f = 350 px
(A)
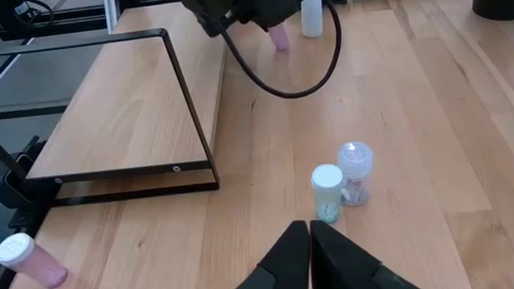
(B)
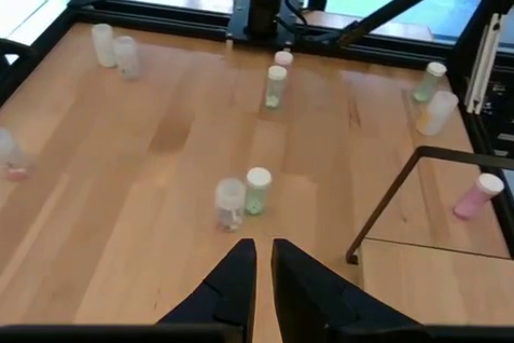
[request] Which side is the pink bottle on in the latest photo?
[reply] Right
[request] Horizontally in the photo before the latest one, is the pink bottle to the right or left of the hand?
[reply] Left
